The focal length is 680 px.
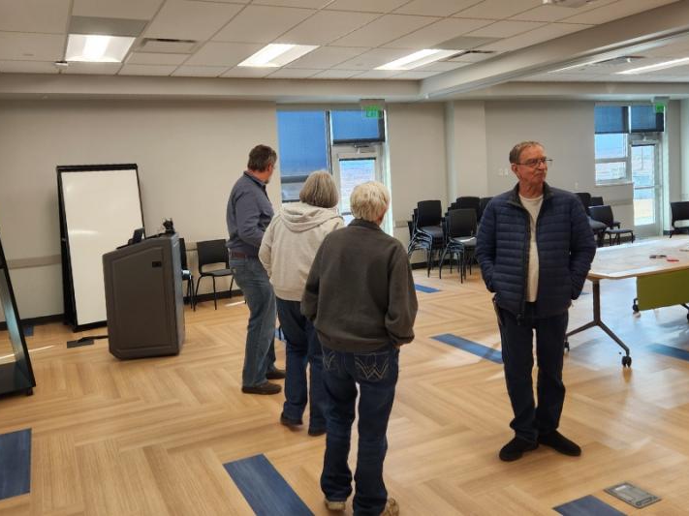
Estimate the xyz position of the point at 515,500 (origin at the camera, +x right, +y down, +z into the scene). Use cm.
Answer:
(74, 105, 291)

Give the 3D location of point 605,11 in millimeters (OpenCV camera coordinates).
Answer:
(2219, -2104, 5696)

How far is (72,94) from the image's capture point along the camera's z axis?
7480 mm

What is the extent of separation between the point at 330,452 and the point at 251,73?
591cm

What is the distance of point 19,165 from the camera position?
308 inches

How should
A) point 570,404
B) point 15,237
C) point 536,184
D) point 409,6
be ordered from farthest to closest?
point 15,237, point 409,6, point 570,404, point 536,184

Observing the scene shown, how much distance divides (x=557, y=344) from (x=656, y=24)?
155 inches

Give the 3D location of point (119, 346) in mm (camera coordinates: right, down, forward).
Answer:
(-1893, 743, 5741)

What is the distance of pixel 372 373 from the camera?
2563mm

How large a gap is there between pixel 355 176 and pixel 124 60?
4.52 metres

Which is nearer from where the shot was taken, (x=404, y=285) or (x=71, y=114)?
(x=404, y=285)

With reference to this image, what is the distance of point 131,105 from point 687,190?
10256 mm

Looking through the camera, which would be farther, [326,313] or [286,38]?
[286,38]

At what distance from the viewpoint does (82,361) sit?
5.94 metres

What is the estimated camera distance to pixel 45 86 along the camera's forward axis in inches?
286

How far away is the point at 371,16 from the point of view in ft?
17.8

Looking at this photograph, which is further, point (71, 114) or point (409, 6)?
point (71, 114)

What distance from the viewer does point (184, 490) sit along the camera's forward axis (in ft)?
10.6

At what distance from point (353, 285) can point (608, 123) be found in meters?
11.2

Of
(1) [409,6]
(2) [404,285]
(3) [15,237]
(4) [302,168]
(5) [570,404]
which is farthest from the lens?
(4) [302,168]

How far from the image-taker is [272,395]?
4.56 meters

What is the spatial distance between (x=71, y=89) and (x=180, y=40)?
6.78 feet

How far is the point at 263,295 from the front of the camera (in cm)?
436
